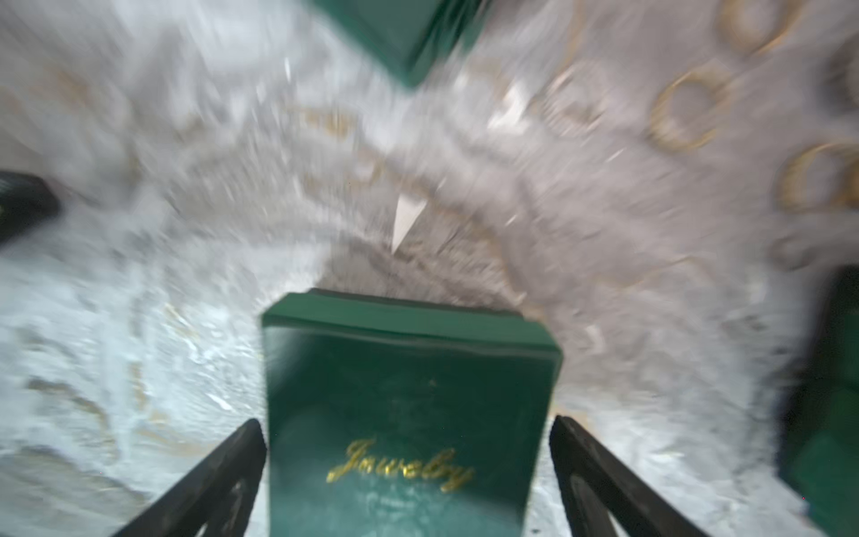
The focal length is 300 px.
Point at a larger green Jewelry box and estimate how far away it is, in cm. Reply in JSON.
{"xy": [422, 416], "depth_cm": 8.6}
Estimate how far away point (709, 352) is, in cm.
11.3
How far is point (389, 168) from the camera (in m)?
0.110
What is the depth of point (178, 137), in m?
0.114
